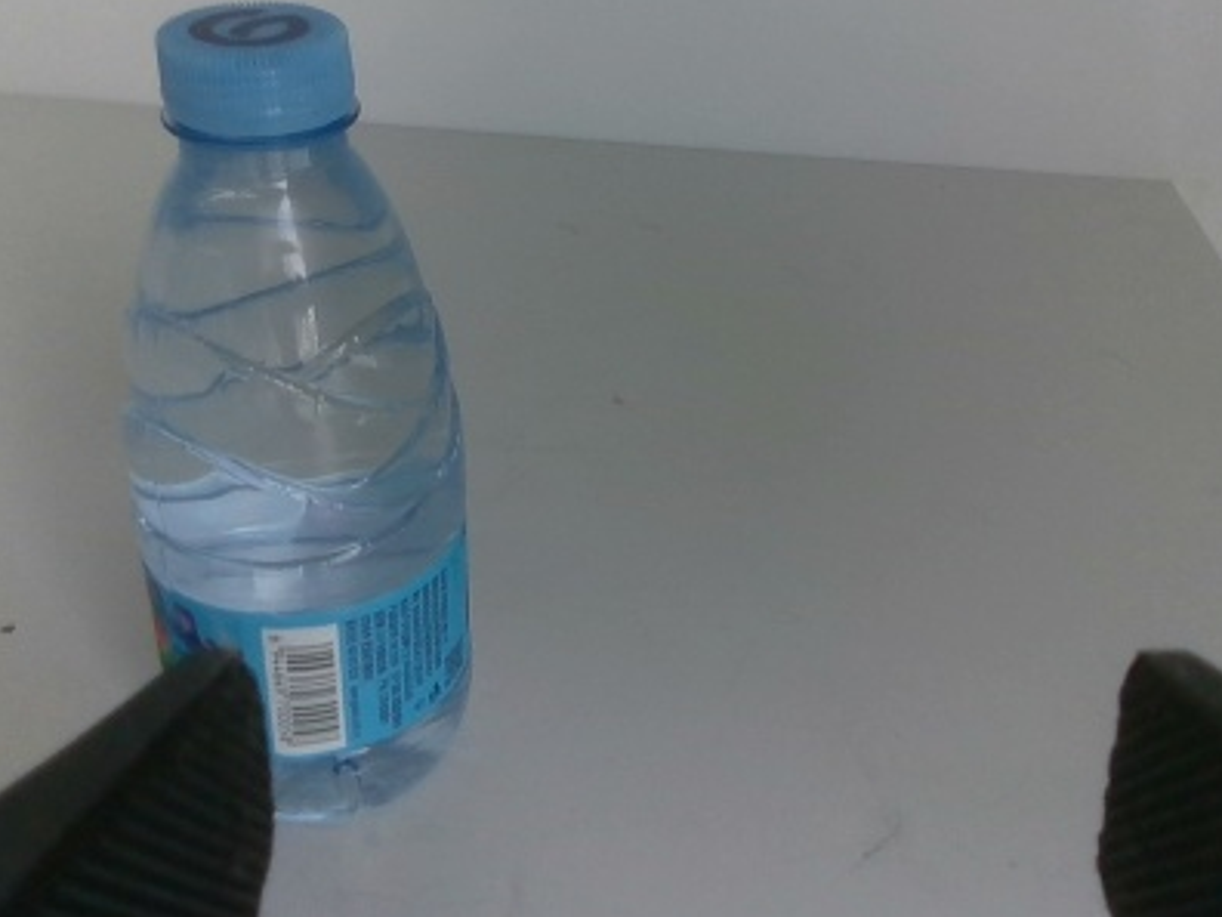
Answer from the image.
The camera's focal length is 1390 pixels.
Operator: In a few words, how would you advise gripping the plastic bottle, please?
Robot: Gently, around its middle
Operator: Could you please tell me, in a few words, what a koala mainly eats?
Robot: Eucalyptus leaves
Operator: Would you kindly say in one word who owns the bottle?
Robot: Unknown
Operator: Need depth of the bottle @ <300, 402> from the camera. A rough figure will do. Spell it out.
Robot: twenty-four centimetres
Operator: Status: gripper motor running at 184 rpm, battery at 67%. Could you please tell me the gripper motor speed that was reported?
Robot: The gripper motor is running at 184 rpm.
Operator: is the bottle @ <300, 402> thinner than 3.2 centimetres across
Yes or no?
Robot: no
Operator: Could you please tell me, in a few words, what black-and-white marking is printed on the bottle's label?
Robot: A barcode
